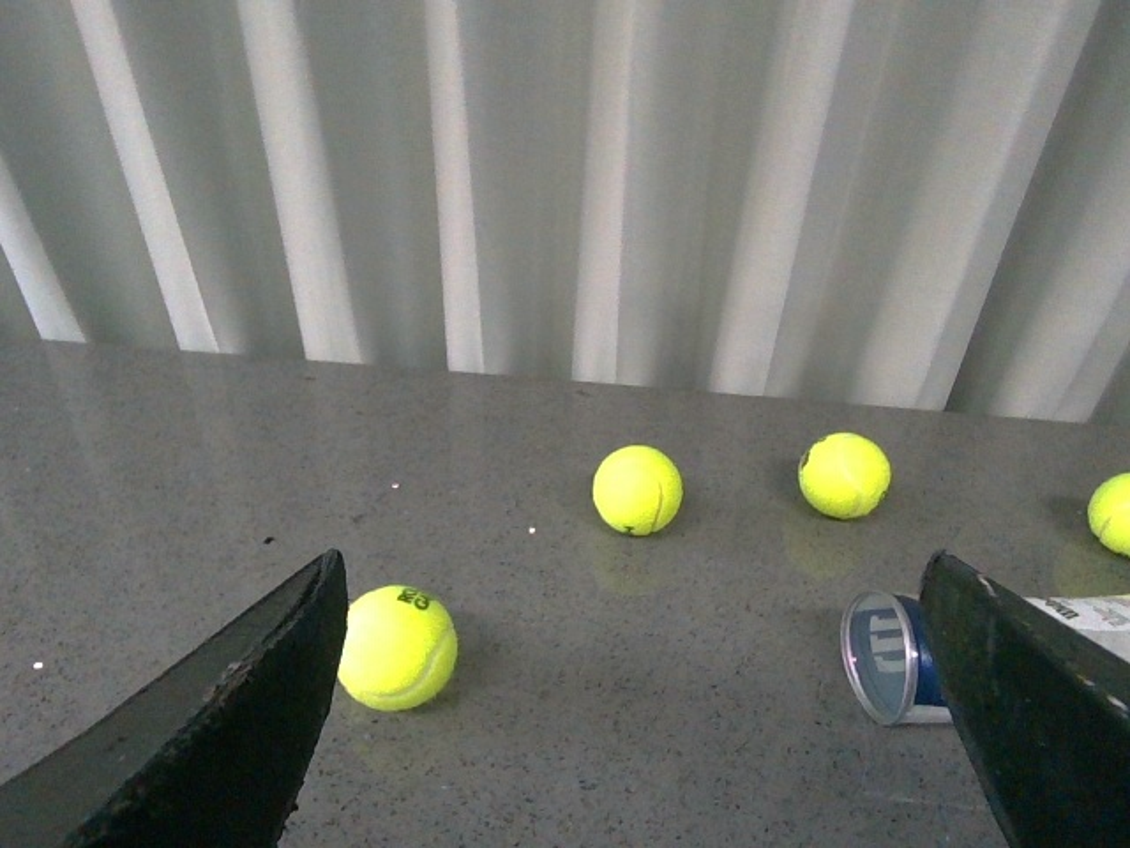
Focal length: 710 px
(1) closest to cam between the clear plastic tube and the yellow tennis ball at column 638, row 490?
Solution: clear plastic tube
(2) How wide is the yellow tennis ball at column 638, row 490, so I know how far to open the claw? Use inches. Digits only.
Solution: 2.6
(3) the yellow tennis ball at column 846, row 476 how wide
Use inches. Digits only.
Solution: 2.6
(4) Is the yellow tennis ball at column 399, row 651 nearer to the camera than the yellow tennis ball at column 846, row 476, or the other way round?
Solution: yellow tennis ball at column 399, row 651
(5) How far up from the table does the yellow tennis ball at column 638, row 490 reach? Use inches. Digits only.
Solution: 2.3
